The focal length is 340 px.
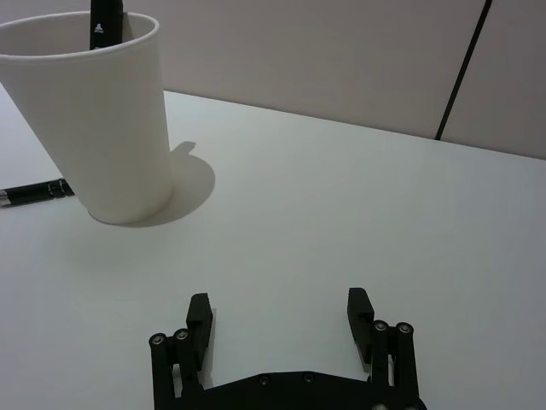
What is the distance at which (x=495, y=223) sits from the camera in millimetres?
246

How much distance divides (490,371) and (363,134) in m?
0.23

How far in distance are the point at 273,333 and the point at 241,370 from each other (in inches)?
0.99

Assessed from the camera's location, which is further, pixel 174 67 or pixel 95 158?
pixel 174 67

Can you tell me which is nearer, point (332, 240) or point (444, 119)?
point (332, 240)

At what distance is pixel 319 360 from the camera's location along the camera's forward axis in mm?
167

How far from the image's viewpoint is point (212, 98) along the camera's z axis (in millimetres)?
399

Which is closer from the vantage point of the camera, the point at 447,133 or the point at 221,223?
the point at 221,223

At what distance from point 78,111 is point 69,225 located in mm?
99

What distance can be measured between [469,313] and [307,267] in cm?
9.6

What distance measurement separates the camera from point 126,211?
0.777 feet

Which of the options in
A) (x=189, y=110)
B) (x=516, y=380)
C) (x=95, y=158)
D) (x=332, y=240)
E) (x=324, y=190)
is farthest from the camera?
(x=189, y=110)

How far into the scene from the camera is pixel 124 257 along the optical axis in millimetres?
217

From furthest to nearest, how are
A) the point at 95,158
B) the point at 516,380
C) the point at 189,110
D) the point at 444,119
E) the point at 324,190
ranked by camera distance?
the point at 189,110
the point at 444,119
the point at 324,190
the point at 95,158
the point at 516,380

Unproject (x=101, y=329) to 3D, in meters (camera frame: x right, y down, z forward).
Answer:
(-0.092, 0.067, 0.179)

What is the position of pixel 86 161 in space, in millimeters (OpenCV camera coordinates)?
(-111, -27, 201)

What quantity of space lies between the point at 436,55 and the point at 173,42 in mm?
267

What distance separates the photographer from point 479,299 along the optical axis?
198mm

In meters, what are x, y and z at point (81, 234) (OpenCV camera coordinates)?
(-0.133, 0.020, 0.233)

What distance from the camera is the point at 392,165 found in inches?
11.75

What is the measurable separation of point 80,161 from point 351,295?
17.6 cm

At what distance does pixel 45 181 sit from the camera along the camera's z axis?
27.9cm

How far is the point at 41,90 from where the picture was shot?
165mm
